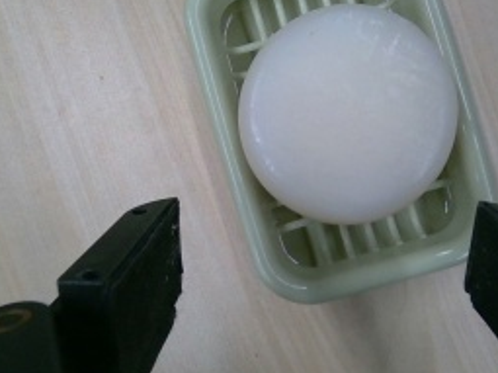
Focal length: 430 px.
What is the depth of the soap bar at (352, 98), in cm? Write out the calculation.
Real size ≈ 6.3 cm
Edges: (258, 177), (426, 37)
Apparent size = √((426 - 258)² + (177 - 37)²) = 219 px
Depth = focal length × real size / apparent size = 430 × 6.3 / 219 = 12.4 cm
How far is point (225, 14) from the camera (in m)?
0.155
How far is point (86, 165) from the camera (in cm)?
17.9
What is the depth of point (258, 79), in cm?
12.6
